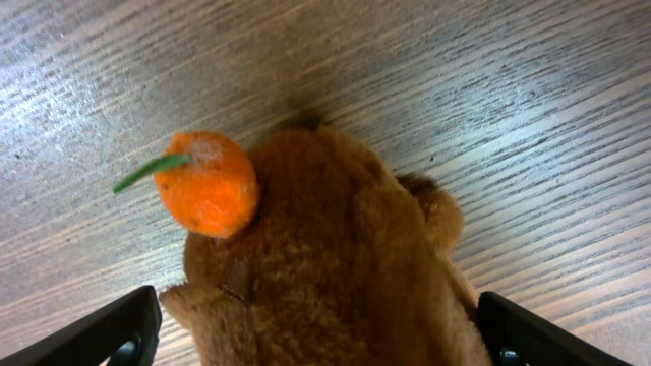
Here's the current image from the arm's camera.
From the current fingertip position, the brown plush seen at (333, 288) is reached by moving 0.3 centimeters right, 1.8 centimeters up and 1.4 centimeters back.
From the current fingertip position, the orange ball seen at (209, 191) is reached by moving 2.5 centimeters left, 3.9 centimeters up and 0.7 centimeters back.
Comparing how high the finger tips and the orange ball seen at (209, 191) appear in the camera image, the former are lower.
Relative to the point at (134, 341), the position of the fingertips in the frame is higher.
